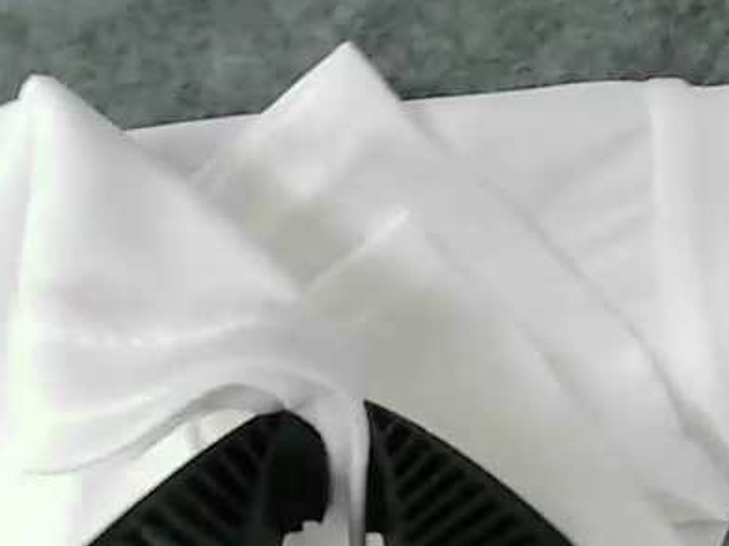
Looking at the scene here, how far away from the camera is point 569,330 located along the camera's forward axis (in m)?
0.167

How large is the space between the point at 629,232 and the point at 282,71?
75mm

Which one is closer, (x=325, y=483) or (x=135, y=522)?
(x=135, y=522)

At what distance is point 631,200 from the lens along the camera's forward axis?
0.554ft

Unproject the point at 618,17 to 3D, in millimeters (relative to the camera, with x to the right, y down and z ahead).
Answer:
(50, -50, 166)

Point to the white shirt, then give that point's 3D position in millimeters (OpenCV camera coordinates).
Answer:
(174,295), at (-32, 4, 142)

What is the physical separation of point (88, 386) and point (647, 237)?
11.0 cm

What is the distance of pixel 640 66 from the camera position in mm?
169

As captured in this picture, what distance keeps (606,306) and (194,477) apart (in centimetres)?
9.4

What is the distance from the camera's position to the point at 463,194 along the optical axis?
6.34 inches

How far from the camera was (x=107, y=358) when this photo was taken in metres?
0.144

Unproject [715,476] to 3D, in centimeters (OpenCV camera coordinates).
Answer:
(7.2, 4.2, 17.3)

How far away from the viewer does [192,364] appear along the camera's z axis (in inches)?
5.62

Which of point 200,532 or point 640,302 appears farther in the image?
point 640,302

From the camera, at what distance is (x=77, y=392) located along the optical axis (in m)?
0.145

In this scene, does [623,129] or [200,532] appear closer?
[200,532]

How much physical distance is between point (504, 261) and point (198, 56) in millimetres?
71

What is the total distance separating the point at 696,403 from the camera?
17.2cm
